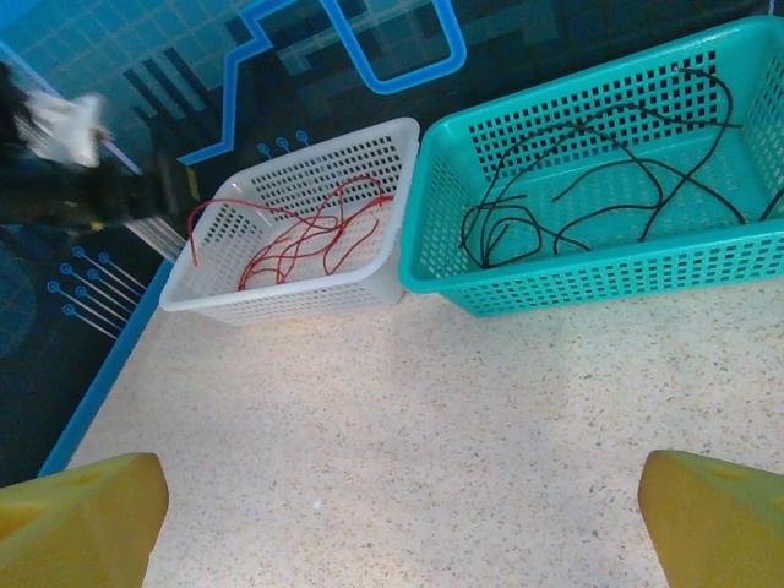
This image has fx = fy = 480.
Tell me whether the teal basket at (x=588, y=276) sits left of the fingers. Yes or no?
No
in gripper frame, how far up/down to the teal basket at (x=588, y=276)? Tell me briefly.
Move 3.5 in down.
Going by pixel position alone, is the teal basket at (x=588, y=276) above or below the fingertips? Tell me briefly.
The teal basket at (x=588, y=276) appears above the fingertips in the picture.
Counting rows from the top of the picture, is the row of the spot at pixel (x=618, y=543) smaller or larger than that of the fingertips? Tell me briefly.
The row number is larger for the spot at pixel (x=618, y=543).
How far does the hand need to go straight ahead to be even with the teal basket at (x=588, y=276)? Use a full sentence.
The gripper's remaining advance to be level with the teal basket at (x=588, y=276) is 11.9 in.
